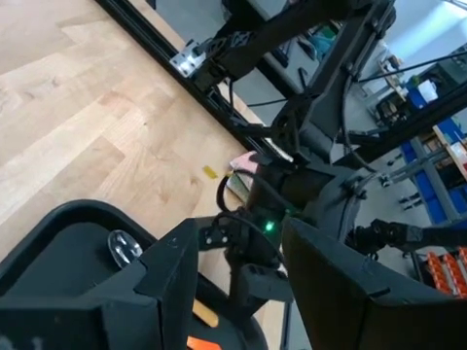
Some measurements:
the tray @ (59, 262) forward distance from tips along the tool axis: 19 centimetres
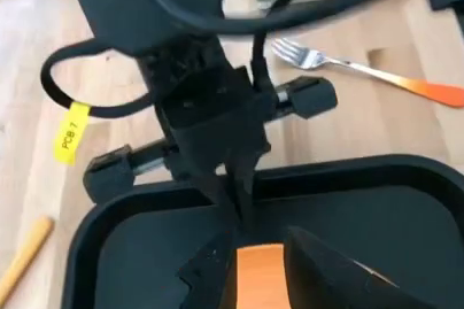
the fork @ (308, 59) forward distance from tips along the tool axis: 31 centimetres
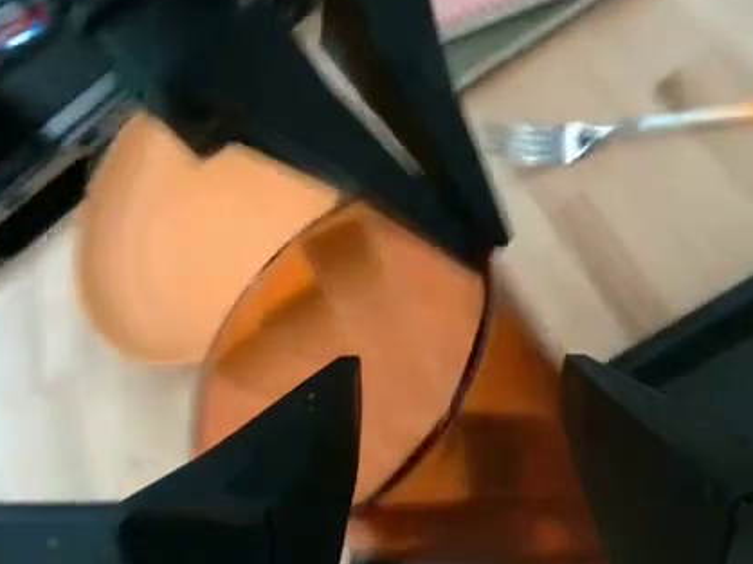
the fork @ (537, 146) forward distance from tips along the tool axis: 27 centimetres
